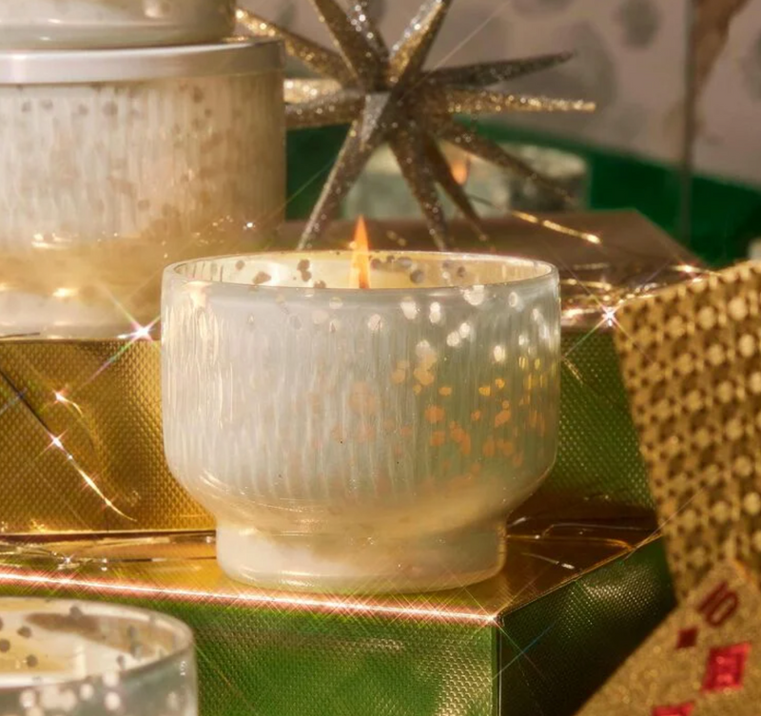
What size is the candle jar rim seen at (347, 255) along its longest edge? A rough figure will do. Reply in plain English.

I'd put the candle jar rim seen at (347, 255) at 10 centimetres.

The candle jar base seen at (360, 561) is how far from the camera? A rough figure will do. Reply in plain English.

Roughly 59 centimetres.

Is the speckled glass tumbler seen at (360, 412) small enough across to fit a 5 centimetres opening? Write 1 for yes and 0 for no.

0

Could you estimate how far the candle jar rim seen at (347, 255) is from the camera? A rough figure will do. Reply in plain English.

Depth: 65 centimetres.

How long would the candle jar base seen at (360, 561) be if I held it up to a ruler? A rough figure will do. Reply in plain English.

I'd guess 7 centimetres.

